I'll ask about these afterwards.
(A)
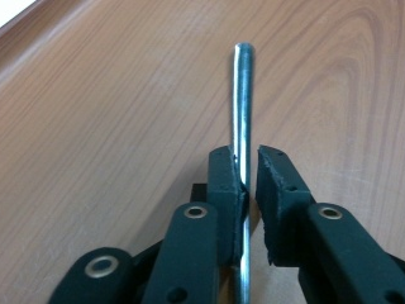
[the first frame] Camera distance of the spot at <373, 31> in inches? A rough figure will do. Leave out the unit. 6
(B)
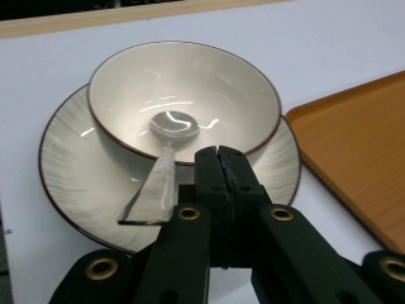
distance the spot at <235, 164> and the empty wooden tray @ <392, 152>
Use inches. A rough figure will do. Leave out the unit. 9
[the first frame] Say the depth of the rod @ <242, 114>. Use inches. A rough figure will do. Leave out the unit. 5
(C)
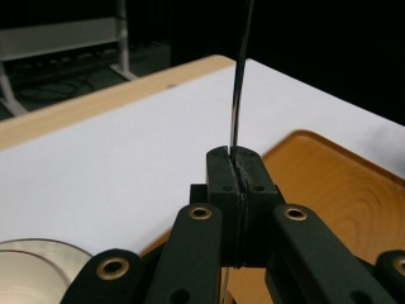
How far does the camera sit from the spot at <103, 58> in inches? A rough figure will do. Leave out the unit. 83
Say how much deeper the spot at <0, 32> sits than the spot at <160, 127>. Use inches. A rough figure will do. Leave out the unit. 37
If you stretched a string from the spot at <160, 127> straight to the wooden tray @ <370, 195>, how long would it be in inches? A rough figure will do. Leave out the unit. 13
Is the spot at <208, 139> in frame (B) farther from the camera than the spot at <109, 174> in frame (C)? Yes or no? no
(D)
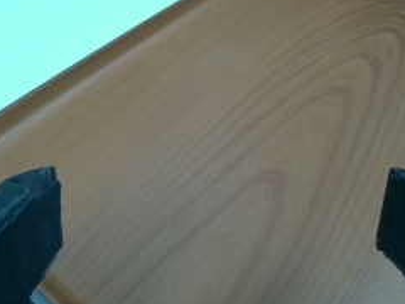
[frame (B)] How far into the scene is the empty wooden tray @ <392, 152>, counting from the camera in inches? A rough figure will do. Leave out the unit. 10
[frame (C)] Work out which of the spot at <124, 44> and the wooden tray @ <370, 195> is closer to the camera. wooden tray @ <370, 195>
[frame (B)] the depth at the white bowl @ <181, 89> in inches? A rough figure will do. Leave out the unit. 8
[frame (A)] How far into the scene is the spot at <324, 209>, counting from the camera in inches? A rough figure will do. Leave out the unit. 3
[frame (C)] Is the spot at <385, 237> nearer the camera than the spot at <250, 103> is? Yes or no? yes
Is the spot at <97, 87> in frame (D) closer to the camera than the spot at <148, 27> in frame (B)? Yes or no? yes
